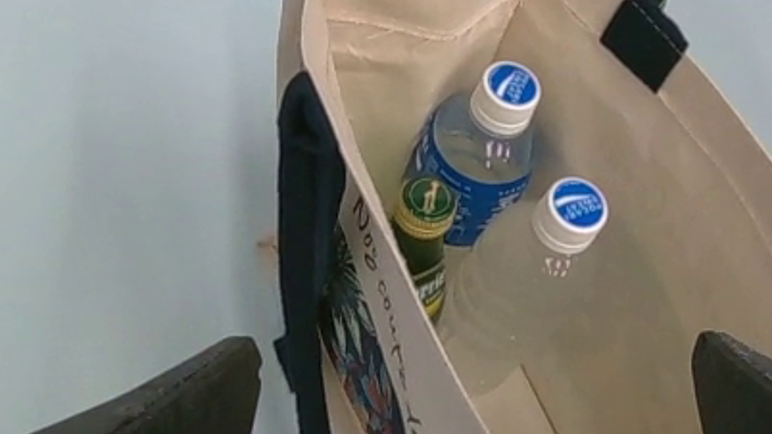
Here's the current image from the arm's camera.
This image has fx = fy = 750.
Q1. Distance from the end of the fingers to the open bag @ (726, 242), please. Measure in mm.
A1. ~233 millimetres

